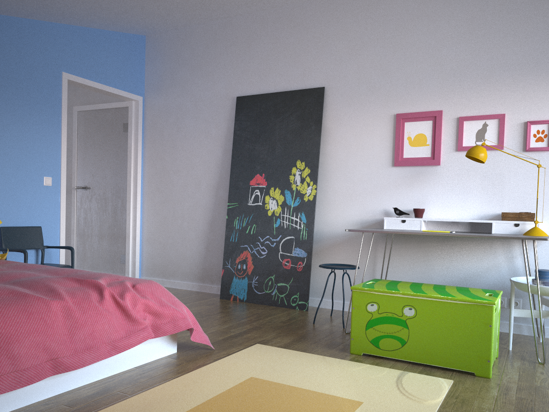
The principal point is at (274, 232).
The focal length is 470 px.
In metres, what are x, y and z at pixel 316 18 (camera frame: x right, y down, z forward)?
(0.39, -1.96, 4.36)

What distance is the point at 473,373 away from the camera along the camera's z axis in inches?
104

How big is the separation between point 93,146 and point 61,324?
3951mm

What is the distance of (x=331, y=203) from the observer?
4.31m

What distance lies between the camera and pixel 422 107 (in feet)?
12.8

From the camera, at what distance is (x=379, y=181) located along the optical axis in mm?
4092

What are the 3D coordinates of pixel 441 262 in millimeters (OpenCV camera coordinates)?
(1356, 247, 3855)

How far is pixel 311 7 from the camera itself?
4379 mm

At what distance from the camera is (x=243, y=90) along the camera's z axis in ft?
15.6

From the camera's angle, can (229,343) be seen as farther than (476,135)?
No

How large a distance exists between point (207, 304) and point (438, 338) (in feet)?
7.52

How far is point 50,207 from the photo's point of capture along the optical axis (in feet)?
14.6

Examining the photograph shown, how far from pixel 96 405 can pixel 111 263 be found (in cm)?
370

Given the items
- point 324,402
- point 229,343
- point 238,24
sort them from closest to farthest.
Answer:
point 324,402, point 229,343, point 238,24

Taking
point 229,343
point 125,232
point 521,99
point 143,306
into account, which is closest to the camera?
point 143,306

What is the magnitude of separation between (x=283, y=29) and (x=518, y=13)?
79.2 inches

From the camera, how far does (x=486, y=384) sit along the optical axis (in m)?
2.45

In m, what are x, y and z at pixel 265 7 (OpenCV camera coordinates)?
(-0.09, -2.13, 4.51)

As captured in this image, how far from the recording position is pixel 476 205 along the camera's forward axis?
12.2 ft

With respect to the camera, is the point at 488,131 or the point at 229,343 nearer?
the point at 229,343

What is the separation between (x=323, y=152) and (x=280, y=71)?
0.93 metres

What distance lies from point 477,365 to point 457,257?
1380 millimetres
